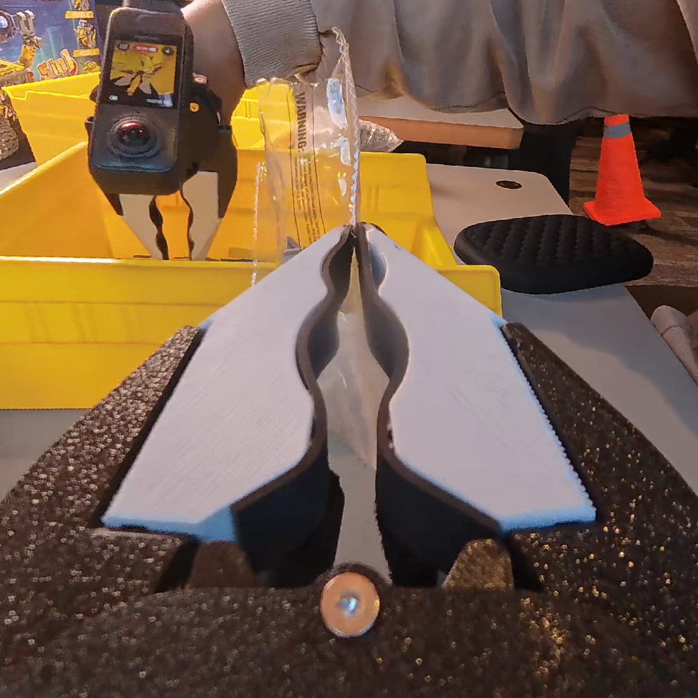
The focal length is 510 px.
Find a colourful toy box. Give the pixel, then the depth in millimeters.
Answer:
(22, 45), 593 millimeters

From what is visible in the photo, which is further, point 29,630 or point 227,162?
point 227,162

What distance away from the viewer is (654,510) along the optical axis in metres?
0.067

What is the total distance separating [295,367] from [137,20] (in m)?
0.274

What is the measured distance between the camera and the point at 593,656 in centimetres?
5.2

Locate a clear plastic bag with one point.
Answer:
(316, 150)

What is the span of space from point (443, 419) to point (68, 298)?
230mm

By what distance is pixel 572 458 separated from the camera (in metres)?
0.074

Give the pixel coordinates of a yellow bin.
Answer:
(74, 307)

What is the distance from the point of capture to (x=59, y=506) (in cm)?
7.0

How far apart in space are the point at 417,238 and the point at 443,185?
275mm

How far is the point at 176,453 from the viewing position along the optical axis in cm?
7.6

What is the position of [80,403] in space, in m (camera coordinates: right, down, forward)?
(-0.152, 0.028, 0.300)

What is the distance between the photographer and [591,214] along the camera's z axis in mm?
2419

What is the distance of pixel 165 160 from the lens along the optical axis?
0.797ft

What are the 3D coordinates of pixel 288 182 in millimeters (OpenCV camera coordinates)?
(-21, -59, 171)

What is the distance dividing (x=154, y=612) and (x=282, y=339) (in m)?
0.048

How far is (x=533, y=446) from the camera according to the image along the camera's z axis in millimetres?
76
